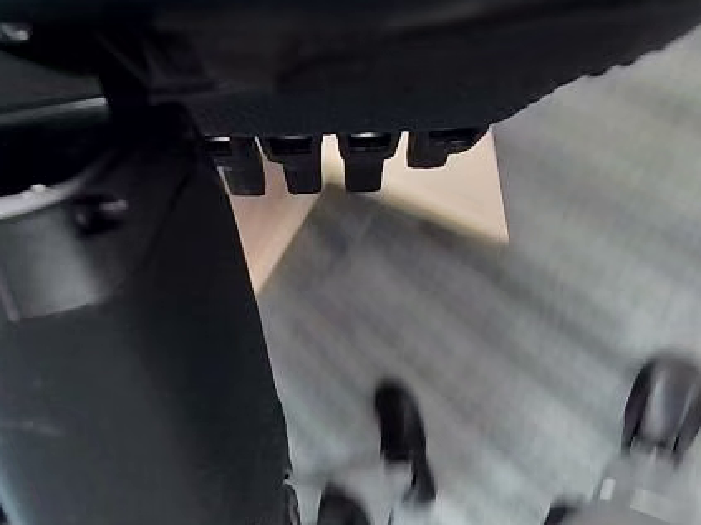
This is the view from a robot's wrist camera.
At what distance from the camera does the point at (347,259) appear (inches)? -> That's 32 in.
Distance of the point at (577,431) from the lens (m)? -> Depth: 0.63 m.
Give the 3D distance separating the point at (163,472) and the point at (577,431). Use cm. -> Somewhere around 67 cm.
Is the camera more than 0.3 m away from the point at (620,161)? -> Yep
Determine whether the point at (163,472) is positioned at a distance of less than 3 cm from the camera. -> Nope
